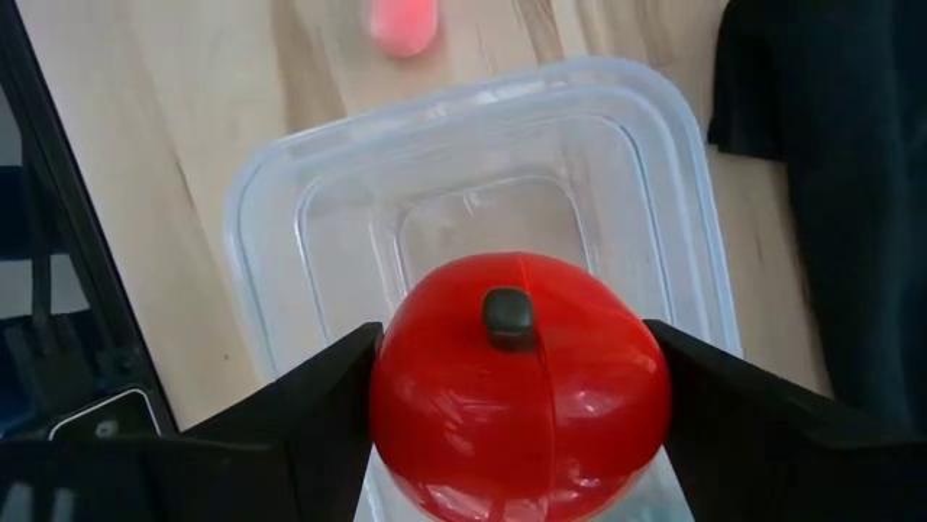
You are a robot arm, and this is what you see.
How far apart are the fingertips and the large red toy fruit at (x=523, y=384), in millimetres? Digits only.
34

